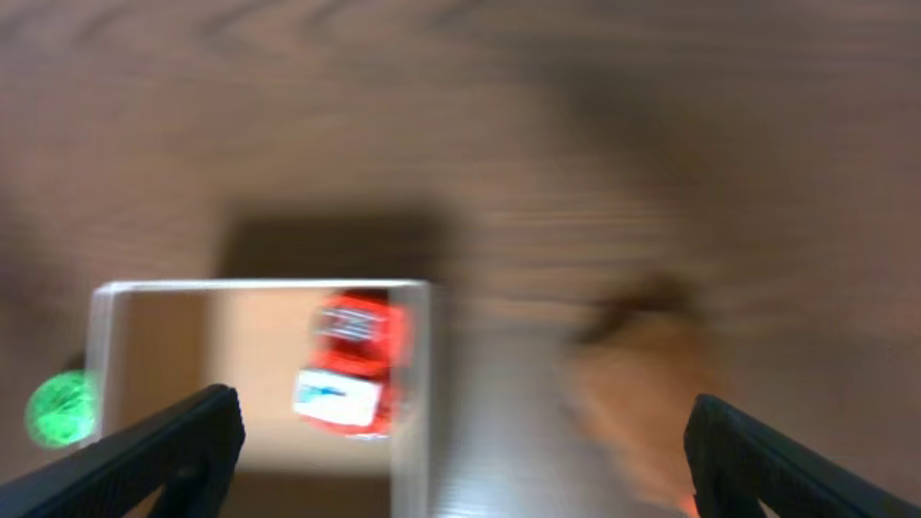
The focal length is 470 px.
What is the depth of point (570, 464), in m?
0.336
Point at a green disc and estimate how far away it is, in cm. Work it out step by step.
Position in the image: (62, 402)
Edge pixels: (59, 374), (59, 446)
Size in the image = 446 − 374 = 72 px
True size ≈ 5.3 cm
Distance from the camera = focal length × true size ÷ size in the image = 470 × 5.3 ÷ 72 = 34.6 cm
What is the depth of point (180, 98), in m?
0.390
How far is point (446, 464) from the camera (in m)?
0.343
